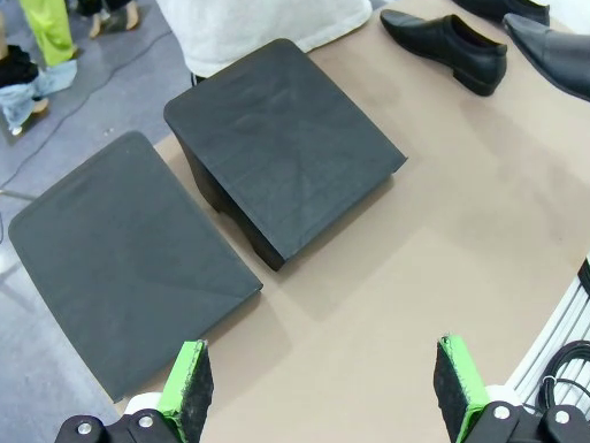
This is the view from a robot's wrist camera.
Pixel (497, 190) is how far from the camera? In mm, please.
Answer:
573 millimetres.
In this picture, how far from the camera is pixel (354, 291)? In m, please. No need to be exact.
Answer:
0.51 metres.
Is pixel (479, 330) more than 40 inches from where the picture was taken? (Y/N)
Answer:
N.
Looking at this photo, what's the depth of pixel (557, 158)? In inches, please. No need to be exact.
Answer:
24 inches.
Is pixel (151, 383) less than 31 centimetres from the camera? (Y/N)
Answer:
N.
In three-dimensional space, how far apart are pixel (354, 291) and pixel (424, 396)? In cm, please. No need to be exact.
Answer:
16 centimetres.
